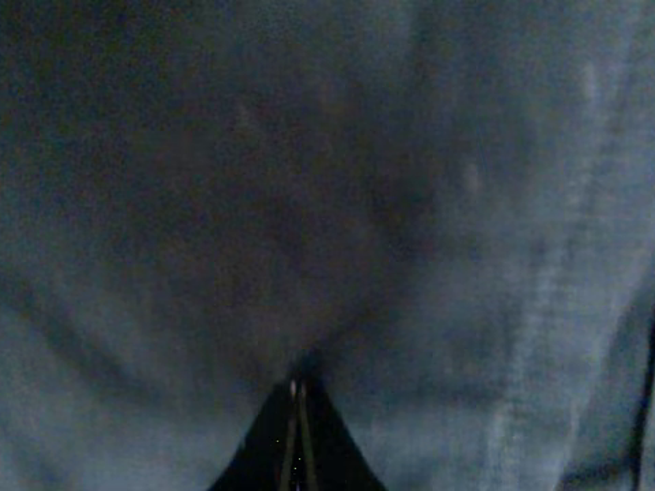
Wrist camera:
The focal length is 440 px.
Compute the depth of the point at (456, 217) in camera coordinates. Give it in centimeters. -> Somewhere near 9.3 centimeters.
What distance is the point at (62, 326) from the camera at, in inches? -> I'd say 4.0 inches.
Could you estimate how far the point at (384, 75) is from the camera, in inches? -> About 3.4 inches.
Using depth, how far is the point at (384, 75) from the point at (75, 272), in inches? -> Estimated: 3.2 inches.
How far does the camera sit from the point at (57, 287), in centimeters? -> Roughly 9.9 centimeters.
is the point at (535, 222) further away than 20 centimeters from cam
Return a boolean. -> false
